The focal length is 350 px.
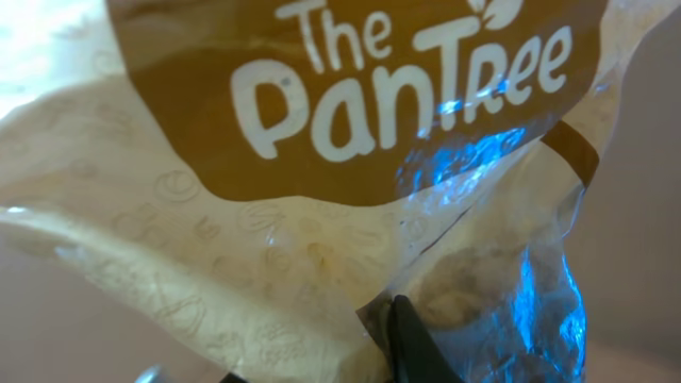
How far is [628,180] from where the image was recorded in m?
0.244

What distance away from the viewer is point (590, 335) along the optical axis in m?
0.340

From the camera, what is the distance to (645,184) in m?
0.236

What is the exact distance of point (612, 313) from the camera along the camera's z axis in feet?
1.065

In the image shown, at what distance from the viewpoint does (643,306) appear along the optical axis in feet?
0.956

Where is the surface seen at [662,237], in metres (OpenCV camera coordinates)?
(0.232, 0.033, 0.248)

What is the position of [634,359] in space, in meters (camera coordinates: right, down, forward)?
(0.257, 0.146, 0.300)

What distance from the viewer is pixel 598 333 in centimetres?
33.7

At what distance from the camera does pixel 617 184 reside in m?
0.252

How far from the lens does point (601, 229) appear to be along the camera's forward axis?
0.284m

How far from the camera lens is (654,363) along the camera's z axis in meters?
0.289
